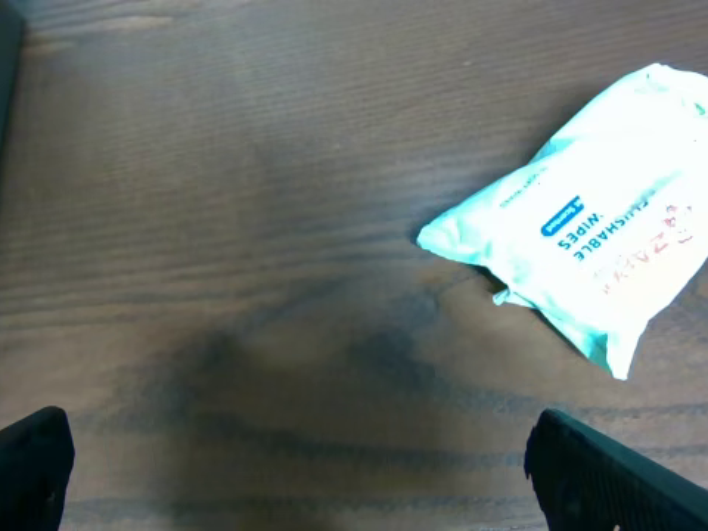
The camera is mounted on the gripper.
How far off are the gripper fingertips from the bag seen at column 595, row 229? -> 5.0 inches.
